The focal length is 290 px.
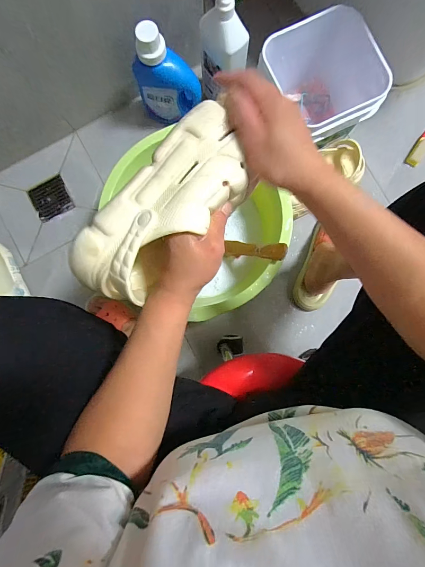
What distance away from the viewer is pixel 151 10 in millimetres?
615

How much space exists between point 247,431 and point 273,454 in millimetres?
37

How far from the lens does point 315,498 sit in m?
0.197

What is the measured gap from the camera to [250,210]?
693 mm

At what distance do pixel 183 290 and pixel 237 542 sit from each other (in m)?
0.199

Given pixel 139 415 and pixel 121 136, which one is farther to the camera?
pixel 121 136

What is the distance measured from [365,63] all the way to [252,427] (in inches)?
27.45

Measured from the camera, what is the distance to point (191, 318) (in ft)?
1.786

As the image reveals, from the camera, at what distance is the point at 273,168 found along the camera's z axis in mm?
275

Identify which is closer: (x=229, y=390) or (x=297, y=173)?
(x=297, y=173)

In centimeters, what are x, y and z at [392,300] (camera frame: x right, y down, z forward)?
(16.5, 1.5, 27.0)

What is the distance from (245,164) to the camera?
0.291 metres

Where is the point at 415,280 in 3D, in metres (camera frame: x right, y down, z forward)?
(0.174, -0.003, 0.251)

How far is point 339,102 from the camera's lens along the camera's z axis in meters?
0.695

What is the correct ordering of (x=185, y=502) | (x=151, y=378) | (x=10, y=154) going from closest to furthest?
(x=185, y=502), (x=151, y=378), (x=10, y=154)

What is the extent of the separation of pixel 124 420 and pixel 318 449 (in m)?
0.174

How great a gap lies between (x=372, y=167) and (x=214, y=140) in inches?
24.90

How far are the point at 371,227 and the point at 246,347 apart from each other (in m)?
0.506

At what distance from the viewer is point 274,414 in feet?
1.076

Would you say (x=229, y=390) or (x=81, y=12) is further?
(x=81, y=12)

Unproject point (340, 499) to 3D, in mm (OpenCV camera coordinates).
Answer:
(83, 140, 190)

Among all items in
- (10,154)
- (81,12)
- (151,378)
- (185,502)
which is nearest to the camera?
(185,502)

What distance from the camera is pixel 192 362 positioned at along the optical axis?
2.331 feet
